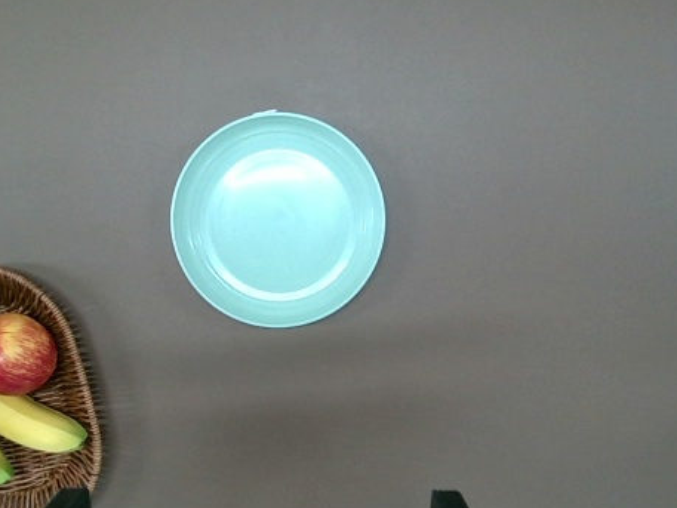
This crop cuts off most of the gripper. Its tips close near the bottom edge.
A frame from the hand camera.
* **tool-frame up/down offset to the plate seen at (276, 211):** up: 4 inches
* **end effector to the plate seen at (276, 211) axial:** 15 inches
